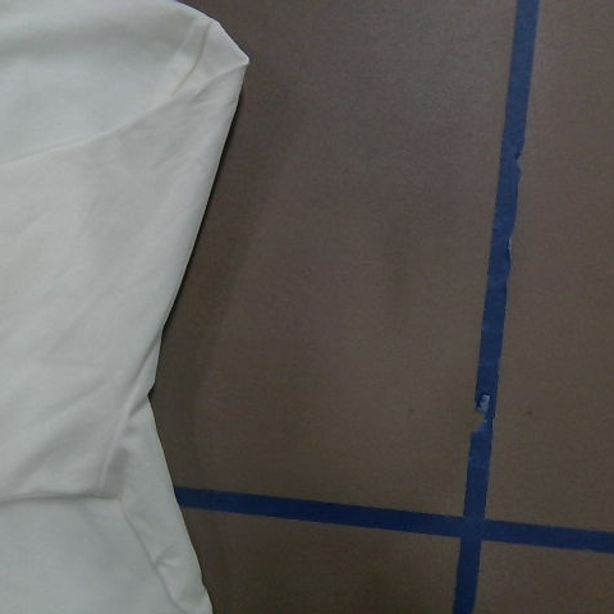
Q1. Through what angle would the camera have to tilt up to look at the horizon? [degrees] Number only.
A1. 87

